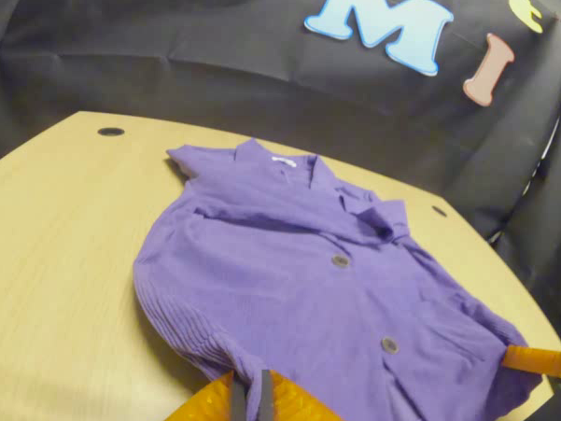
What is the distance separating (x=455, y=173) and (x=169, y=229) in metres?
1.00

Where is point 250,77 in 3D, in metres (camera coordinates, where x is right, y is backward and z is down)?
(-0.071, -0.746, -0.417)

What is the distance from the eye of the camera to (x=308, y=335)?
27.1cm

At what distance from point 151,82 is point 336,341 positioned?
83.4 cm

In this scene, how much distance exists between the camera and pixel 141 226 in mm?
350

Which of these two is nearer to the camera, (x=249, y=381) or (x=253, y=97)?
(x=249, y=381)

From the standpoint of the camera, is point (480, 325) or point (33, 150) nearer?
point (480, 325)

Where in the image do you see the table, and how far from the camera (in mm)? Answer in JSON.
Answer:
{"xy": [8, 318], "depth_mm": 168}

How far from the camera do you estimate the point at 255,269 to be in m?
0.32

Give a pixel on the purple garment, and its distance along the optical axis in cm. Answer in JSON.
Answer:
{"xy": [307, 299], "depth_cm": 31.5}

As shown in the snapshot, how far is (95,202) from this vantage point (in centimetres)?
36.3

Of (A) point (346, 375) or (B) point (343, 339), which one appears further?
(B) point (343, 339)

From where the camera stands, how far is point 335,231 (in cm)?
44.1

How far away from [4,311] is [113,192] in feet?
0.86

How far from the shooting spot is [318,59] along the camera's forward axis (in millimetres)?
728

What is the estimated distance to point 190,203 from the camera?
1.302ft

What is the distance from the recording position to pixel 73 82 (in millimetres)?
675

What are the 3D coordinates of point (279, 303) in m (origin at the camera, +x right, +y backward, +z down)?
(0.000, -0.296, 0.110)

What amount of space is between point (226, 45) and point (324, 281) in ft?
2.38
